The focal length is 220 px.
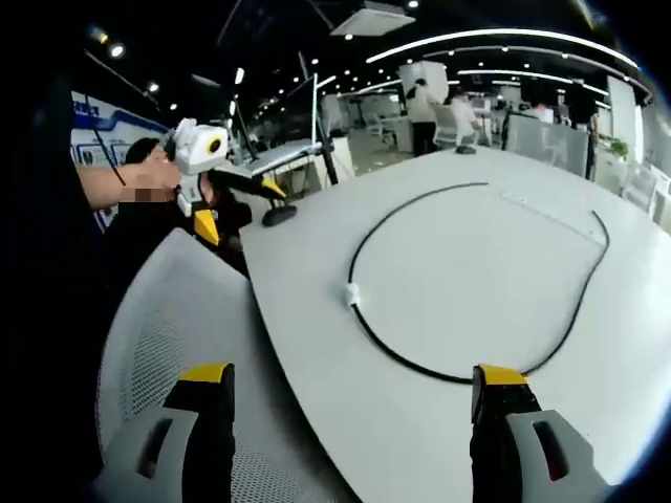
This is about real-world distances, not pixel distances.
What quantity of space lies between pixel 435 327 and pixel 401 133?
4350 millimetres

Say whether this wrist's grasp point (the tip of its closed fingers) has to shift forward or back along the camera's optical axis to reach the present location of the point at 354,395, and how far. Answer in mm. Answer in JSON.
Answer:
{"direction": "forward", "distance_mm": 65}

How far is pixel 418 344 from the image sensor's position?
22.1 centimetres

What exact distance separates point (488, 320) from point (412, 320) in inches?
3.72

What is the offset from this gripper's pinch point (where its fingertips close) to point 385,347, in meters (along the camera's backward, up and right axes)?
(-0.100, -0.032, 0.039)

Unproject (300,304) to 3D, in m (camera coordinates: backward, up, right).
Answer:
(-0.310, -0.062, -0.065)

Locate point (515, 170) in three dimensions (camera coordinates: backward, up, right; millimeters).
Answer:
(-583, 331, 618)

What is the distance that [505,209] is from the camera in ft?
1.29

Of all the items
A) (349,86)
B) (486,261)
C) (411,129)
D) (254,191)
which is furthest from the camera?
(349,86)

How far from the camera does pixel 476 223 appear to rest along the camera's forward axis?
14.71 inches

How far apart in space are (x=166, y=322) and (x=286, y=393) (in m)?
0.17

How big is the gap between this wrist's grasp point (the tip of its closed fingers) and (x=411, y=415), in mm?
104

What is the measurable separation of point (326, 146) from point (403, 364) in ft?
2.47

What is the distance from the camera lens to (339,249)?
0.40m

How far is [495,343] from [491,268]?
12.7 centimetres

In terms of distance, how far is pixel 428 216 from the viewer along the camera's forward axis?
1.410 feet

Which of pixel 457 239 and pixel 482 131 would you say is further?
pixel 482 131

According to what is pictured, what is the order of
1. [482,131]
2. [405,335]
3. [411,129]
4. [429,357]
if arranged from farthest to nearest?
[411,129] > [482,131] > [405,335] > [429,357]

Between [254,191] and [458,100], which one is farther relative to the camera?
[458,100]

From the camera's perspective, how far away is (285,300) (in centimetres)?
32.3

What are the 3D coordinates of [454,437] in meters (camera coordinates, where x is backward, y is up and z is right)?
(-0.130, -0.155, 0.095)

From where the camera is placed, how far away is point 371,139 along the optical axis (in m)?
4.57

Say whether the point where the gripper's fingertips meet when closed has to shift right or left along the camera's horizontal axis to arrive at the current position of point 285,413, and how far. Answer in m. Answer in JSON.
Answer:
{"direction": "left", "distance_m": 0.069}

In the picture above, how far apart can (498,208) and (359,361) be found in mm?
439

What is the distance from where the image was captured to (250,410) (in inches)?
7.13

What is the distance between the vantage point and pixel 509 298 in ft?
0.75

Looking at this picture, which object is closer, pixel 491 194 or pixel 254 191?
pixel 254 191
